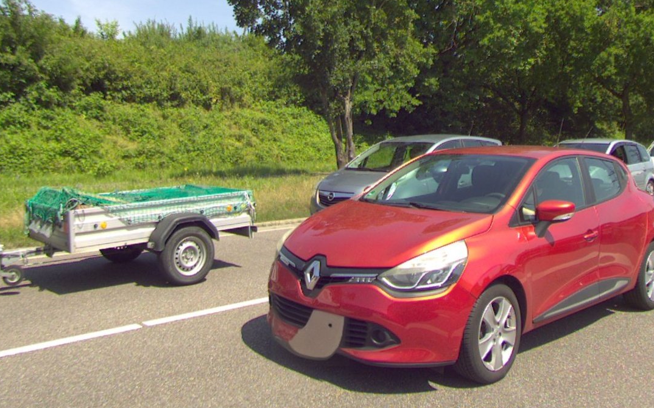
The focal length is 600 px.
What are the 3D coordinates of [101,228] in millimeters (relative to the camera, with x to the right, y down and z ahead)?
(-2215, 228, 5879)

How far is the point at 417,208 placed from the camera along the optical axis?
434 cm

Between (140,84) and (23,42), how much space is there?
498cm

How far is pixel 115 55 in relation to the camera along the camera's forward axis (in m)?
24.4

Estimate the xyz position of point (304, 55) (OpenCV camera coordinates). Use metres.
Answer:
(-0.54, -3.41, 14.12)

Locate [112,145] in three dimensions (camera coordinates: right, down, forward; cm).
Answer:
(-692, -179, 1910)

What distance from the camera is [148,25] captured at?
27823mm

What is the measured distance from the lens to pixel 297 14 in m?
14.1

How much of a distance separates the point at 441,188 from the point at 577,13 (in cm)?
2342

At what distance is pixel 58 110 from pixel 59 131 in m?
1.35

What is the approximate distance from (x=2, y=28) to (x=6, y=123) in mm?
2970

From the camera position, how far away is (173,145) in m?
20.4

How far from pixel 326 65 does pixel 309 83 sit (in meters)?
0.76

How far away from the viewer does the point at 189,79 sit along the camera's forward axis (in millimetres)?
24829

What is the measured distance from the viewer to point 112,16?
2646 centimetres

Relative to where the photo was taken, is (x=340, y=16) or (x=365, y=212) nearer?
(x=365, y=212)

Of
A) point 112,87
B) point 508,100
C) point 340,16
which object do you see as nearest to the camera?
point 340,16

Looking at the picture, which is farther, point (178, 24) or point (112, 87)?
point (178, 24)

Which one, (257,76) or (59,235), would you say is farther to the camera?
(257,76)

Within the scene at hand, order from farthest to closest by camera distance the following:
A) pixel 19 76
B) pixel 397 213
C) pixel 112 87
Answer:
pixel 112 87 > pixel 19 76 > pixel 397 213

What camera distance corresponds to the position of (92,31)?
2585 cm

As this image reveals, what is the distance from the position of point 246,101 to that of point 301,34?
13369mm

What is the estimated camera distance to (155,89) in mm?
23358
